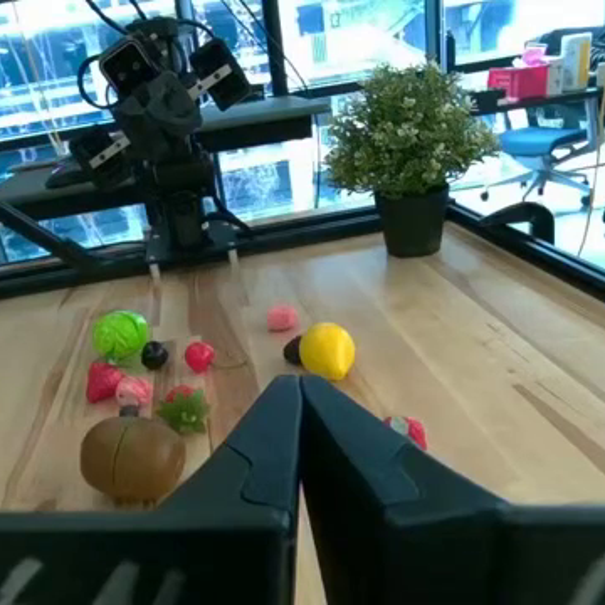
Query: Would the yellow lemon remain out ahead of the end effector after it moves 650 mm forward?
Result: Nope.
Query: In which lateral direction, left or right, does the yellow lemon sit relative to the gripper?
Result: right
